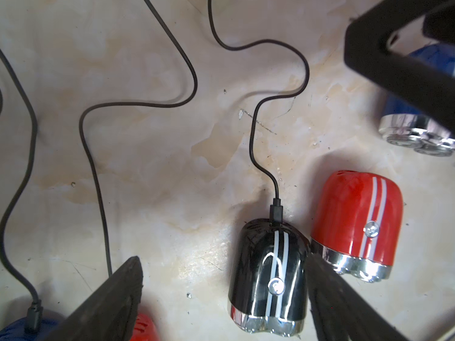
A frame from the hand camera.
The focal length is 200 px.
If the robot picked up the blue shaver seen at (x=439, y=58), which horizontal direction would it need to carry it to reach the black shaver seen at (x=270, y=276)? left
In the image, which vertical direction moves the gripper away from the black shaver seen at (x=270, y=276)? up
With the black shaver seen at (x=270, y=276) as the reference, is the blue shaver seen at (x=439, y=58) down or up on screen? up
